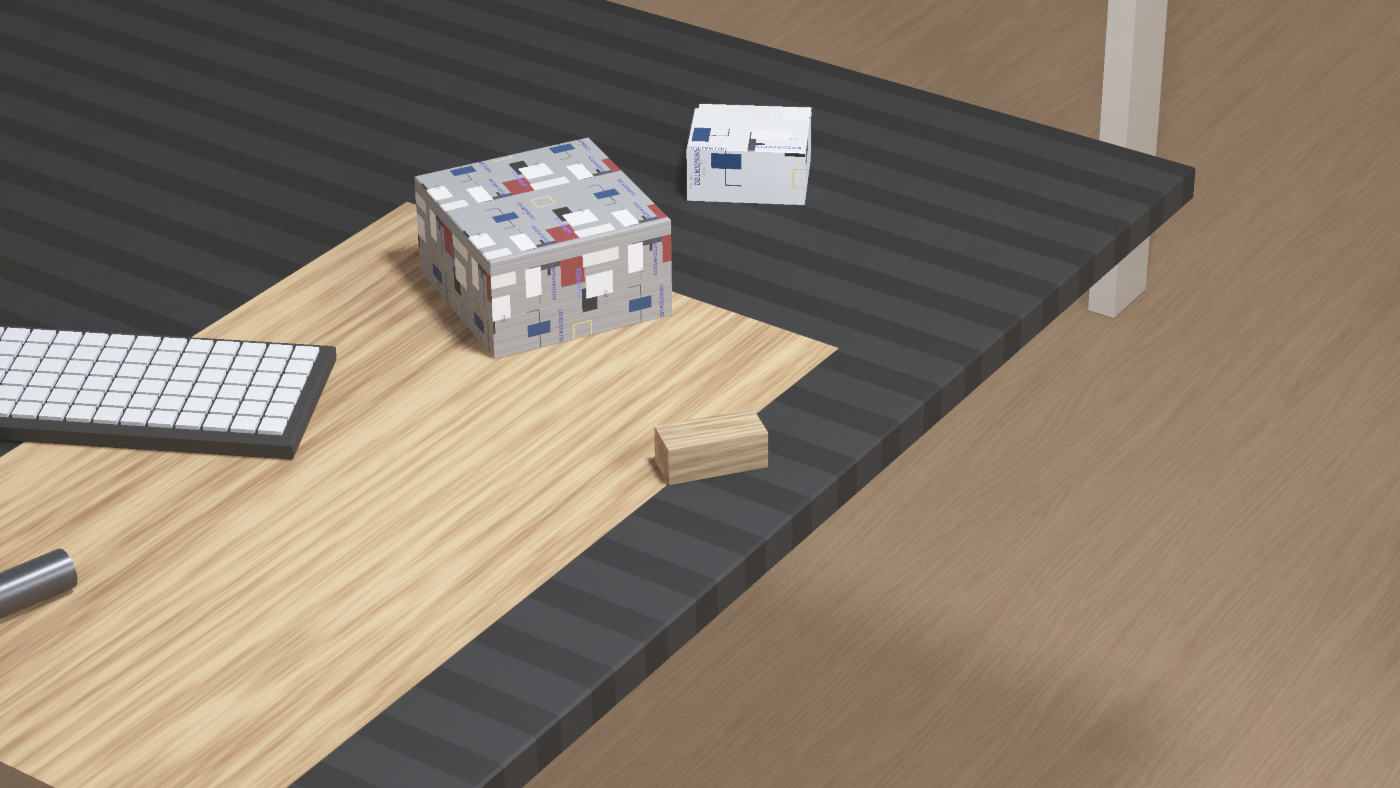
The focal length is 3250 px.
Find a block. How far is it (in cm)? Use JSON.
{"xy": [711, 446], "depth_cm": 214.7}
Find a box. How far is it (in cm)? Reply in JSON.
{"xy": [543, 247], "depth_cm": 226.6}
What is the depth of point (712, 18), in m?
4.794
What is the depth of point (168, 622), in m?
2.024
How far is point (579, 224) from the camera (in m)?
2.294
